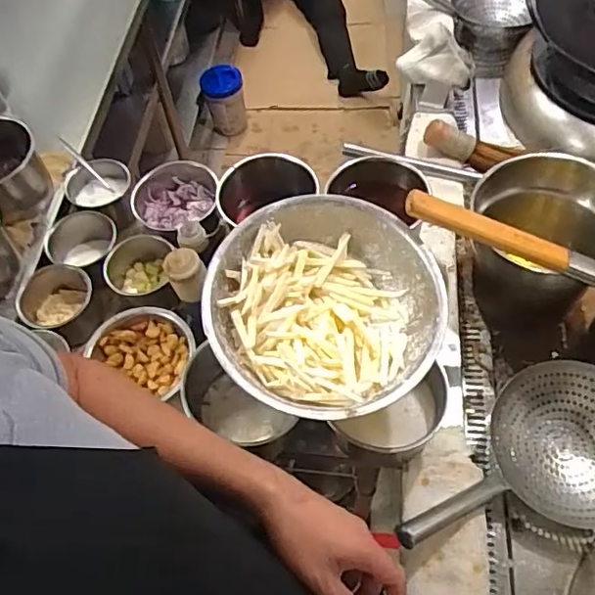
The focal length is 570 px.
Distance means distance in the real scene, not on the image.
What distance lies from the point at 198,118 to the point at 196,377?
5.268ft

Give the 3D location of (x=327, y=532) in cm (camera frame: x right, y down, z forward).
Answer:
(2.5, 19.9, 47.9)

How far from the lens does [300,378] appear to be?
689 millimetres

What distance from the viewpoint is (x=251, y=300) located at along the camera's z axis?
73.8cm

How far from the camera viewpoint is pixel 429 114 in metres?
1.203

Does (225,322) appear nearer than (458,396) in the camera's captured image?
Yes

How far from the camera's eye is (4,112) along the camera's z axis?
1116 millimetres

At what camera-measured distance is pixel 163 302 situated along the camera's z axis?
0.941m

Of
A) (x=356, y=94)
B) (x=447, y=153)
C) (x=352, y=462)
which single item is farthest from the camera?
(x=356, y=94)

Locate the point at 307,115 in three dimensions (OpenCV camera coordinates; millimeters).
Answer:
(44, -775, 2415)

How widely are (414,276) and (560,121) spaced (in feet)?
2.213

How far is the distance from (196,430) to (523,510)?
0.568 m

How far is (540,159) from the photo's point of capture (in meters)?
0.908

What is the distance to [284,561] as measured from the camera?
0.473m

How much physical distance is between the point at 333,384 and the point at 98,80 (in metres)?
1.317

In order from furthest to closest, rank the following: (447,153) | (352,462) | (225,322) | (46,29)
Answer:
(46,29) → (447,153) → (352,462) → (225,322)

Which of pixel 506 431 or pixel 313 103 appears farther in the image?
pixel 313 103

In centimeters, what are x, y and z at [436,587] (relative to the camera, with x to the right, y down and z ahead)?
(18.0, 37.5, 73.2)

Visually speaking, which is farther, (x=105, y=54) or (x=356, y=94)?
(x=356, y=94)

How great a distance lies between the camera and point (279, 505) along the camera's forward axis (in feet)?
1.573

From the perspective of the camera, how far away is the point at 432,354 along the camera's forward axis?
0.678 m

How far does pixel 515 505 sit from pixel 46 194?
95.0cm
